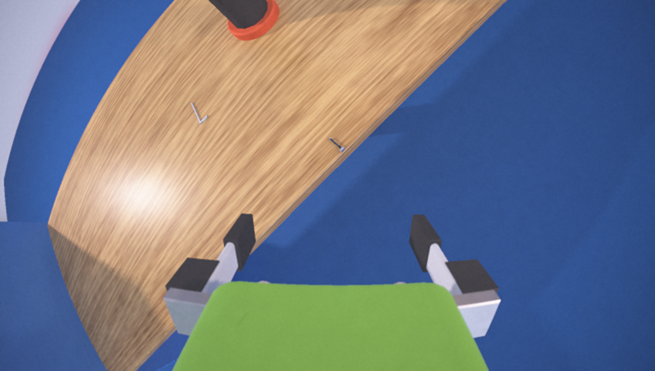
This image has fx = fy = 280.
1. Tell me how far into the scene the hex key @ (198, 116) sits, measured from the camera.
(A) 41.1 cm (B) 10.1 cm (C) 20.4 cm
A
2. Tell me how far into the scene the bolt @ (334, 142) sits, measured from the camera.
(A) 102.5 cm (B) 59.5 cm (C) 176.5 cm (D) 34.6 cm
D
3. Tell me how far into the scene point (354, 28) sits, measured from the camera.
(A) 19.0 cm (B) 35.8 cm (C) 67.2 cm (D) 126.3 cm
B
4. Tell me how far into the scene point (239, 116) sits, measured from the camera.
(A) 130.5 cm (B) 39.3 cm (C) 71.6 cm (D) 237.8 cm
B
5. Tell me how far into the scene point (336, 111) sits, measured from the camera.
(A) 100.7 cm (B) 35.4 cm (C) 59.7 cm (D) 21.0 cm
B
6. Tell me how far into the scene point (242, 207) sits, measured from the camera.
(A) 12.0 cm (B) 21.2 cm (C) 37.7 cm (D) 6.7 cm
C
7. Point (498, 66) and point (130, 219): which one is nearer to the camera?
(A) point (498, 66) (B) point (130, 219)
B
